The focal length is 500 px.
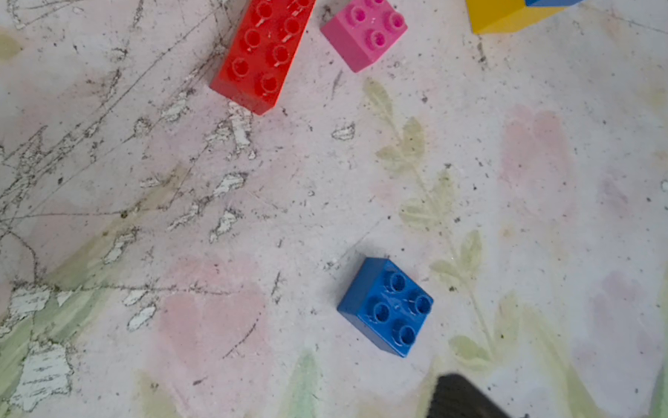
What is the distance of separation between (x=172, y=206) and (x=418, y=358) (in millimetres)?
150

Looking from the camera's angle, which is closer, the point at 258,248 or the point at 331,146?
the point at 258,248

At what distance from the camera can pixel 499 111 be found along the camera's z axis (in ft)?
1.11

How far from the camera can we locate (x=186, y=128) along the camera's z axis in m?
0.24

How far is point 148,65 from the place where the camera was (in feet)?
0.77

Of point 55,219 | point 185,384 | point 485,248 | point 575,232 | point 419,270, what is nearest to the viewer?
point 55,219

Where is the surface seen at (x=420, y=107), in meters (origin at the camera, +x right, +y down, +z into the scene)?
(0.047, -0.057, 0.311)

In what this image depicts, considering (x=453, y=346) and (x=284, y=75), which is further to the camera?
(x=453, y=346)

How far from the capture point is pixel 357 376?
0.916 feet

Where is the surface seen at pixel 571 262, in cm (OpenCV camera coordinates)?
(13.1, 2.5, 35.2)

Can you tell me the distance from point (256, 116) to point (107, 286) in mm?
110

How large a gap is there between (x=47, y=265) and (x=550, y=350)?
0.911 ft

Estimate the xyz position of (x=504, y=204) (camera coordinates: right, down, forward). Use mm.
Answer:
(93, -6, 333)

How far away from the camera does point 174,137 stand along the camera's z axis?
0.24 m

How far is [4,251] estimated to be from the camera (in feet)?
0.65

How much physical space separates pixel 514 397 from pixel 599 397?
0.187 ft

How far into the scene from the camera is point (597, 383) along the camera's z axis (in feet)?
1.16

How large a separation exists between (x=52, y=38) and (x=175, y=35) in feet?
0.21

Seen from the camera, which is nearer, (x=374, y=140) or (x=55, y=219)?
(x=55, y=219)

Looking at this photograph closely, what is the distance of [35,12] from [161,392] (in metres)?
0.18

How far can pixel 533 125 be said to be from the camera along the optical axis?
13.75 inches

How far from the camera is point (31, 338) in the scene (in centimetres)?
20.4

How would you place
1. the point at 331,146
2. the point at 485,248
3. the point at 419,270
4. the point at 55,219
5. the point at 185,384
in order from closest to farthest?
the point at 55,219 < the point at 185,384 < the point at 331,146 < the point at 419,270 < the point at 485,248
